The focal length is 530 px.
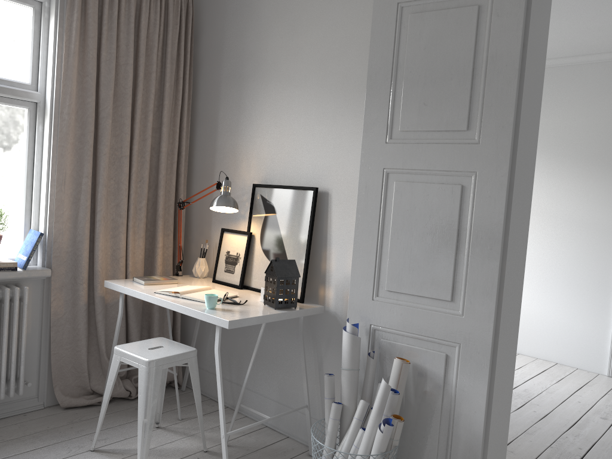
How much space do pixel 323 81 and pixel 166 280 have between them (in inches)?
55.8

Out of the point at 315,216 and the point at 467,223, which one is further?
the point at 315,216

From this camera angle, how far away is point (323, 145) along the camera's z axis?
2824 millimetres

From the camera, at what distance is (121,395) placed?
322 cm

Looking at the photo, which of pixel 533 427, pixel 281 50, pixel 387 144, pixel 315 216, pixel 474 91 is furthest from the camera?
pixel 533 427

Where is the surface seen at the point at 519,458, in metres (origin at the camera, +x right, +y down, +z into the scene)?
(1.17, 1.26, 2.91)

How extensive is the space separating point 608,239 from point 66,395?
4.40m

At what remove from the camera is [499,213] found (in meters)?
2.13

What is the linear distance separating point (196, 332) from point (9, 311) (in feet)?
3.53

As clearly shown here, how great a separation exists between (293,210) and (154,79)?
1273 millimetres

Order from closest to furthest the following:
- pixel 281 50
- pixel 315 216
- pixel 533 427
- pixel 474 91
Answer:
pixel 474 91, pixel 315 216, pixel 281 50, pixel 533 427

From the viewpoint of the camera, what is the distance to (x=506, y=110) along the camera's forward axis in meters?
2.11

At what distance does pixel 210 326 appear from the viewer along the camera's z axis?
344 cm

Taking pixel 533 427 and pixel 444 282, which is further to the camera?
pixel 533 427

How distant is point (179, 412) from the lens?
306 cm

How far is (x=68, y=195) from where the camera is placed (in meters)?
3.00

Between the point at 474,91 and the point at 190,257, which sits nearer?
the point at 474,91

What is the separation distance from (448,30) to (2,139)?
7.87 feet

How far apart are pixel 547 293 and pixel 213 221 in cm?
329

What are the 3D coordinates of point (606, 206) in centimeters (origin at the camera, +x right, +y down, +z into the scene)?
(263, -18, 462)

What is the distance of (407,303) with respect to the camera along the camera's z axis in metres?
2.34

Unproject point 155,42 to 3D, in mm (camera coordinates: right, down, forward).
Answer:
(-933, -1152, 3291)

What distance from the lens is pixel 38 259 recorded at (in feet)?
10.0
